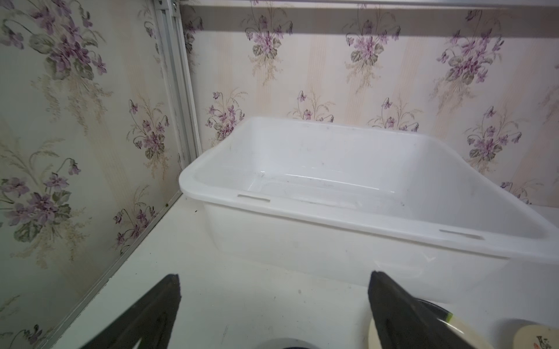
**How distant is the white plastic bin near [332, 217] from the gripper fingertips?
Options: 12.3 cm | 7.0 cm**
12.3 cm

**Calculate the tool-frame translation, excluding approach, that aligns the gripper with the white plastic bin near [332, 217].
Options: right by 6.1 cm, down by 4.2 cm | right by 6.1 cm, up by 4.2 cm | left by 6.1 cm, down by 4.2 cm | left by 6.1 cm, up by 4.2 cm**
right by 6.1 cm, down by 4.2 cm

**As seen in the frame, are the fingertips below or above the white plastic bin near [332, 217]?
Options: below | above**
below

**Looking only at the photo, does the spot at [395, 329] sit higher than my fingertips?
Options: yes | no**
no

